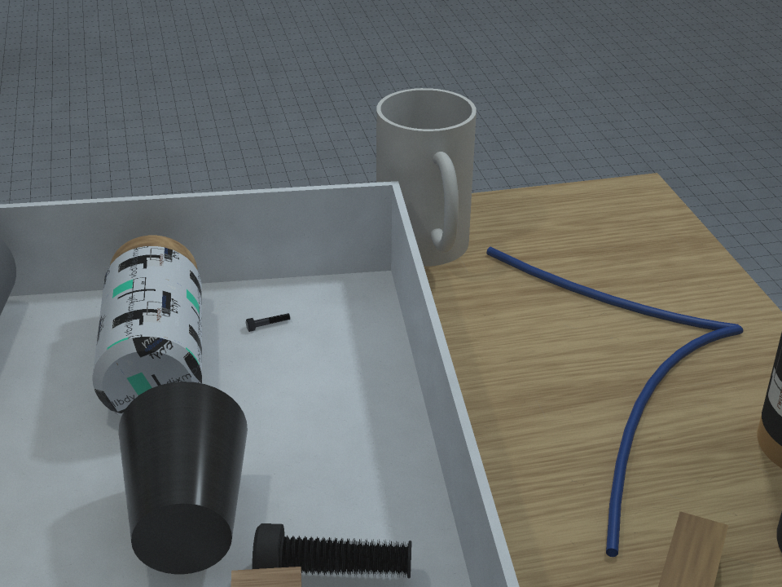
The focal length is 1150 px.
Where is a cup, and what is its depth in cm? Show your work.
Location: (182, 474)
Opposite edges: (162, 571), (189, 382)
Span in the image = sqrt((189 - 162)**2 + (571 - 382)**2) = 191 px
Real span ~ 10.2 cm
Distance = focal length * real span / span in the image = 1150 * 10.2 / 191 = 61.4 cm
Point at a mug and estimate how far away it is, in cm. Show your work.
Location: (430, 165)
Opposite edges: (426, 88), (426, 266)
Span in the image = 266 - 88 = 178 px
Real span ~ 13.3 cm
Distance = focal length * real span / span in the image = 1150 * 13.3 / 178 = 85.9 cm
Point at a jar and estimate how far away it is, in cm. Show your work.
Location: (148, 321)
Opposite edges: (98, 325), (201, 325)
Span in the image = 201 - 98 = 103 px
Real span ~ 6.2 cm
Distance = focal length * real span / span in the image = 1150 * 6.2 / 103 = 69.2 cm
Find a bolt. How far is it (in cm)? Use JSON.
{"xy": [265, 321], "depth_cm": 78.9}
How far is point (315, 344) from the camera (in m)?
0.777
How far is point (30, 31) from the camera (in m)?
2.929
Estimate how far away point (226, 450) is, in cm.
60.8
